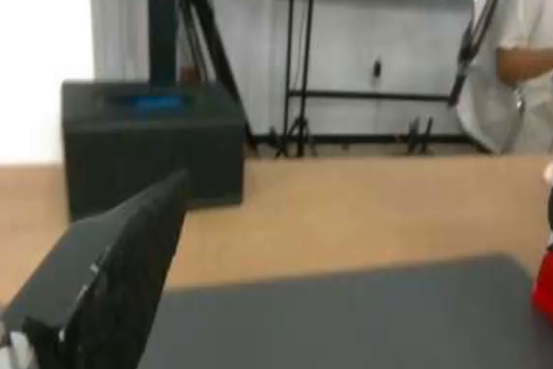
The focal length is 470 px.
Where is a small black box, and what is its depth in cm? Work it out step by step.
Pixel: (135, 132)
Opposite edges: (64, 150), (243, 150)
Apparent size = 243 - 64 = 179 px
Real size ≈ 19.3 cm
Distance from the camera = focal length · real size / apparent size = 470 · 19.3 / 179 = 50.7 cm
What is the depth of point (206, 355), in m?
0.399
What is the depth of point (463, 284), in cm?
54.4
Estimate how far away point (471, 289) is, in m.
0.535
